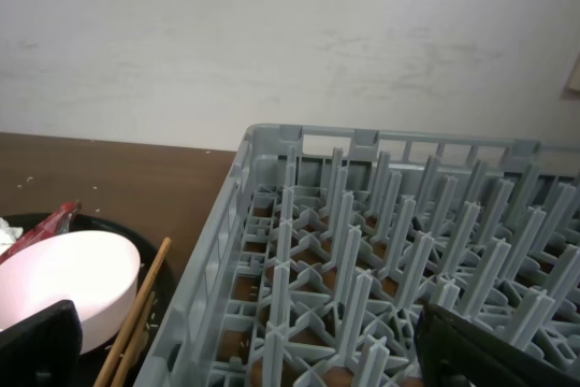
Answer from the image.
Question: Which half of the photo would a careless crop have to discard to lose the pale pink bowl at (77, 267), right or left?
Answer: Left.

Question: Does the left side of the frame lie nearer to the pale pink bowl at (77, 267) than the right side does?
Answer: Yes.

